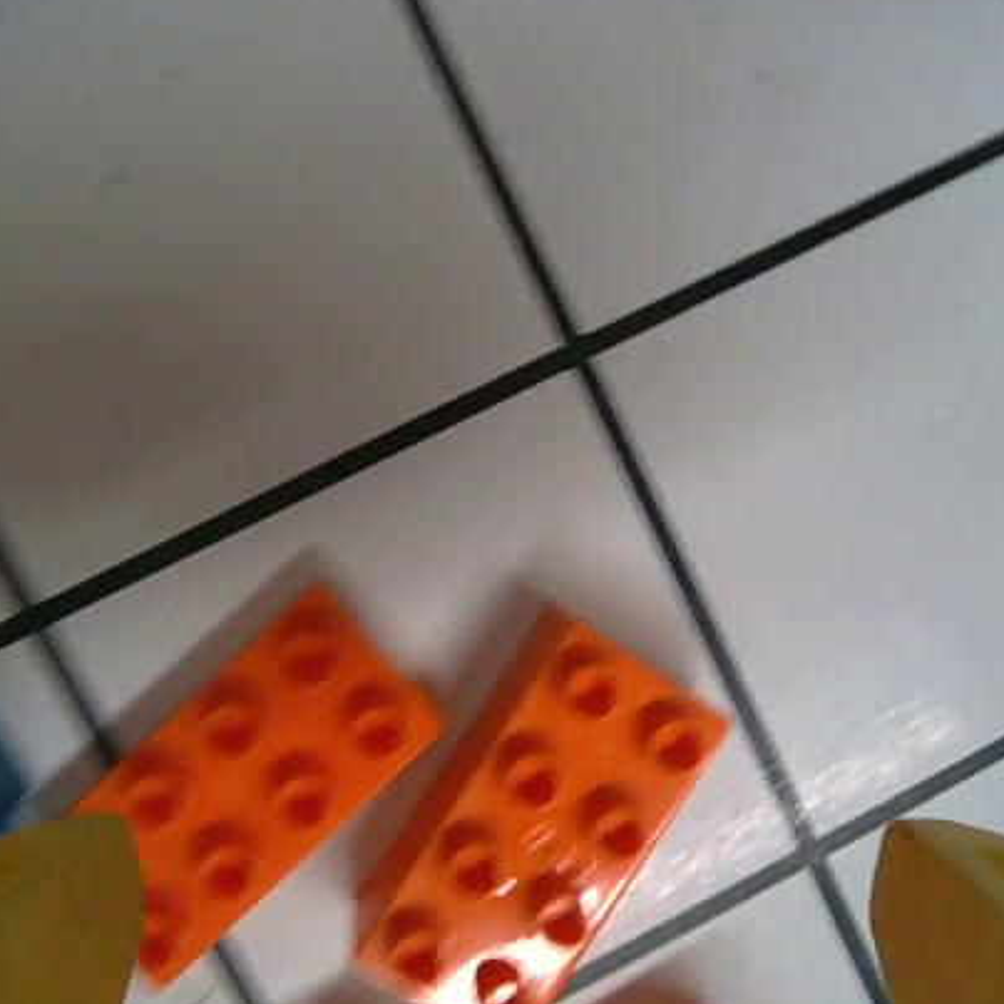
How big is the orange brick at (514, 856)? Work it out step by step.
Actual size ≈ 6.3 cm
Opposite edges: (419, 1002), (643, 661)
Size in pixels = √((643 − 419)² + (1002 − 661)²) = 408 px
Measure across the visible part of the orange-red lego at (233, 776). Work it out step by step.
Actual size ≈ 3.0 cm
Opposite edges: (176, 714), (304, 853)
Size in pixels = √((304 − 176)² + (853 − 714)²) = 189 px
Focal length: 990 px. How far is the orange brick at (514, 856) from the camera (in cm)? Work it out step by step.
Depth = focal length × actual size / size in pixels = 990 × 6.3 / 408 = 15.3 cm
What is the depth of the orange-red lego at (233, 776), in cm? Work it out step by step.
Depth = focal length × actual size / size in pixels = 990 × 3.0 / 189 = 15.7 cm
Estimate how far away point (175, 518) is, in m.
0.160
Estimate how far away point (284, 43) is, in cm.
15.6
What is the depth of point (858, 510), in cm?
17.4
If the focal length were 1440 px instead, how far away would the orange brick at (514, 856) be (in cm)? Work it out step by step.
Depth = focal length × actual size / size in pixels = 1440 × 6.3 / 408 = 22.2 cm
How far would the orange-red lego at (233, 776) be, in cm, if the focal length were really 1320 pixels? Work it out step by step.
Depth = focal length × actual size / size in pixels = 1320 × 3.0 / 189 = 21.0 cm
